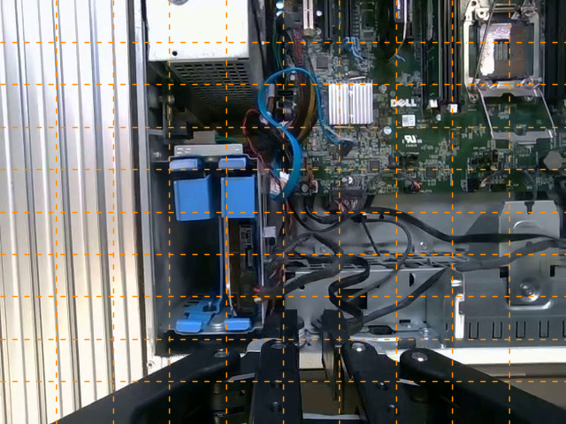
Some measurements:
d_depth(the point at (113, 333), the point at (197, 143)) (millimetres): 120
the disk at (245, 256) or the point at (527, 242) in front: disk at (245, 256)
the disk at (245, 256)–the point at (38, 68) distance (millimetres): 335
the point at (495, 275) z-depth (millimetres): 279
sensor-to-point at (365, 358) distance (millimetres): 104
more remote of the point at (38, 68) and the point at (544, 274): point at (38, 68)
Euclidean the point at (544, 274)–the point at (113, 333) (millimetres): 426
